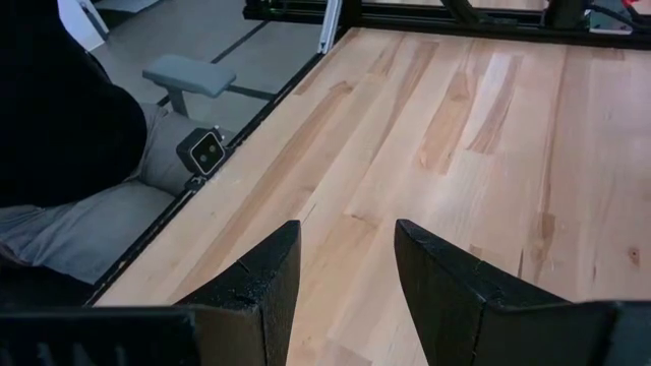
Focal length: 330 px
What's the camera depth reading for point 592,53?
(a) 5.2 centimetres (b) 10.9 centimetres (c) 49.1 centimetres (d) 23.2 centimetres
c
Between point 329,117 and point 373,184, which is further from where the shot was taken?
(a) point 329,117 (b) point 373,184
a
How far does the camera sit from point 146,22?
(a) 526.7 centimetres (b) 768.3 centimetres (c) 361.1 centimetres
c
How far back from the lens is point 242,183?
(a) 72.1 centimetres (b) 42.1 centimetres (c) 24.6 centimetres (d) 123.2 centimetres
b
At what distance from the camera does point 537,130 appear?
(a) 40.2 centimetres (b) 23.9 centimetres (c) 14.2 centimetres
a
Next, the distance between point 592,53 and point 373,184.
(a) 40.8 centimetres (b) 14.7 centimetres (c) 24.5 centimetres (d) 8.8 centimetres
a
